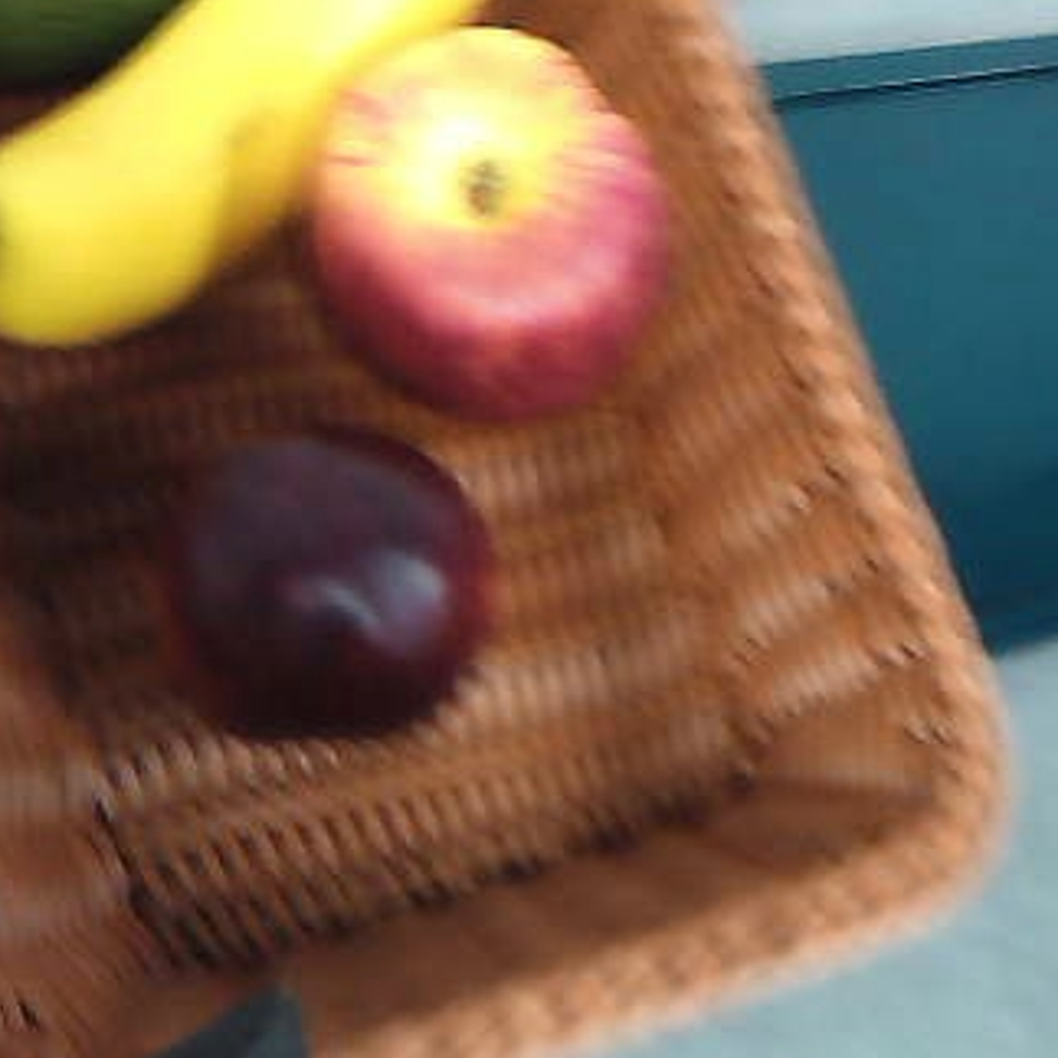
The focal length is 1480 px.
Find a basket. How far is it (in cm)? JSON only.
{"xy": [709, 771], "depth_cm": 32.6}
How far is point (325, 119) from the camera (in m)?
0.282
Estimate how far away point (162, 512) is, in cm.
30.6
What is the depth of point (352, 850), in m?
0.298
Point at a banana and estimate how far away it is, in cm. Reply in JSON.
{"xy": [90, 221], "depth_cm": 26.2}
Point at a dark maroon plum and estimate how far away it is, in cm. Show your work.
Location: (332, 558)
Edges: (165, 583), (489, 583)
Apparent span = 489 - 165 = 324 px
Physical span ~ 5.5 cm
Depth = focal length * physical span / apparent span = 1480 * 5.5 / 324 = 25.1 cm
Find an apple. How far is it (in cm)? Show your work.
Location: (492, 207)
Edges: (489, 27), (489, 417)
Apparent span = 417 - 27 = 390 px
Physical span ~ 7.1 cm
Depth = focal length * physical span / apparent span = 1480 * 7.1 / 390 = 26.9 cm
